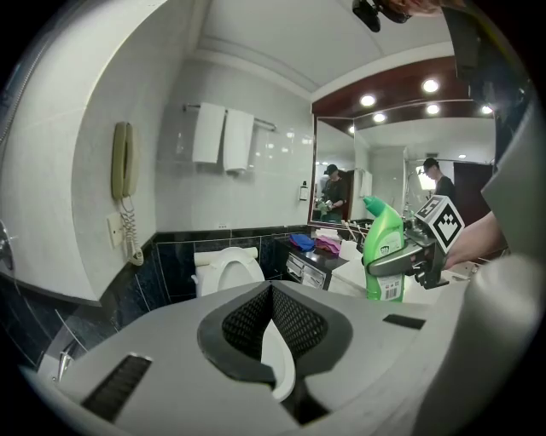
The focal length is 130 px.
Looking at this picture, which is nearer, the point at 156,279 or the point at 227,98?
the point at 156,279

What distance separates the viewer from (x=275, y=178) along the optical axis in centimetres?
94.7

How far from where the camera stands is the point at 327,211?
1249 millimetres

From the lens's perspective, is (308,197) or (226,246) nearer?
(226,246)

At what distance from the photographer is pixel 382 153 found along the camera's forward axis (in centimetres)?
162.0

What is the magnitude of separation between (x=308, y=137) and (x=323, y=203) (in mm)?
637

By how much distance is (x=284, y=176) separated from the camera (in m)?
0.982

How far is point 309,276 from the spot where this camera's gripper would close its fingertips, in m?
0.702

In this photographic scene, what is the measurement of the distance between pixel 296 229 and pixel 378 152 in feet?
6.769

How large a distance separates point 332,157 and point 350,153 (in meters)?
0.382

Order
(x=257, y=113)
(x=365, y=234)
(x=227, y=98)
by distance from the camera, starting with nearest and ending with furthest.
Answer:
(x=227, y=98), (x=257, y=113), (x=365, y=234)

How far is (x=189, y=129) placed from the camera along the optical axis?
607mm

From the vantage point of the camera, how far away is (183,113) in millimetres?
566

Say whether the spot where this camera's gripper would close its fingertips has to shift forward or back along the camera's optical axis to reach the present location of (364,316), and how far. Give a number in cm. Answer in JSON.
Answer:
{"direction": "back", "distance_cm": 6.2}

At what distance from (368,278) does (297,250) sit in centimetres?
62.6

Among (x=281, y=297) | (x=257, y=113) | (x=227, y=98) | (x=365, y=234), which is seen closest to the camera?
(x=281, y=297)

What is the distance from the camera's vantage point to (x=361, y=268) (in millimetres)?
573

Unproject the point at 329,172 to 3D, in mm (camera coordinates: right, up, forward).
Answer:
(601, 427, 1197)

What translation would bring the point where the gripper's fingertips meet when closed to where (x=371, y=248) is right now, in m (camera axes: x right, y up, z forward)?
(0.170, -0.005, 0.079)

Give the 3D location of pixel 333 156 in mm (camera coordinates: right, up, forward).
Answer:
(655, 608, 1196)

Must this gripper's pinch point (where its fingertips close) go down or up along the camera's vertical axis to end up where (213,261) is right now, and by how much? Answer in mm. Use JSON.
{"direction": "down", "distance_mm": 176}

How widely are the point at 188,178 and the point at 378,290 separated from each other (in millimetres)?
894

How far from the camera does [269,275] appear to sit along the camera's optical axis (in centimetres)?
105.6

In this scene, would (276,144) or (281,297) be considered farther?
(276,144)

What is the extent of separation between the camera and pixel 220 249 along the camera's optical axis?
2.680 ft

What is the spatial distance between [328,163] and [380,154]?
144.6 cm

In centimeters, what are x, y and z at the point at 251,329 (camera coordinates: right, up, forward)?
(-1.3, -8.2, 7.3)
